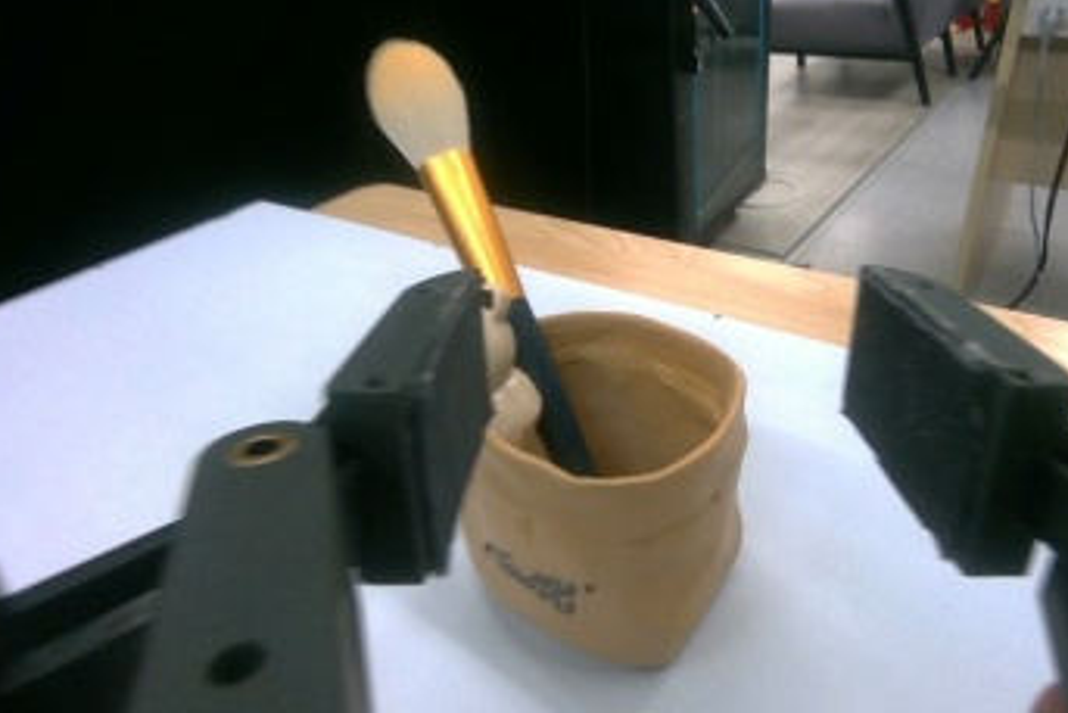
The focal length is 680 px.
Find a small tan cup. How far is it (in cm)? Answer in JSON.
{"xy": [602, 549], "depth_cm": 16.2}
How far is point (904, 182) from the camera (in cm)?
230.6
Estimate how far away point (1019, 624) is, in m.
0.194
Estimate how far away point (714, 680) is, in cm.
18.8
